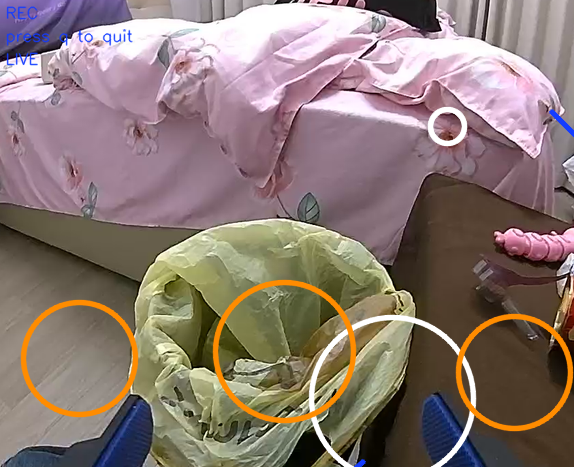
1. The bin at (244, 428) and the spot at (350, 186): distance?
503 mm
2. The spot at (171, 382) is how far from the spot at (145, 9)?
2410 mm
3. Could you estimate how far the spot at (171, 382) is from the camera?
269 mm
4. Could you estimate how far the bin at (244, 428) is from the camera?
236 mm
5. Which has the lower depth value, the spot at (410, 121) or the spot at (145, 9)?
the spot at (410, 121)
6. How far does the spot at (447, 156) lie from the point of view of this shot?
590 mm
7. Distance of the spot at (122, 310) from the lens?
1048 mm
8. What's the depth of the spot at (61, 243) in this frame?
1200 mm
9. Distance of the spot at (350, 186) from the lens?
681 mm
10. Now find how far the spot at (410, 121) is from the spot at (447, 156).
76 mm
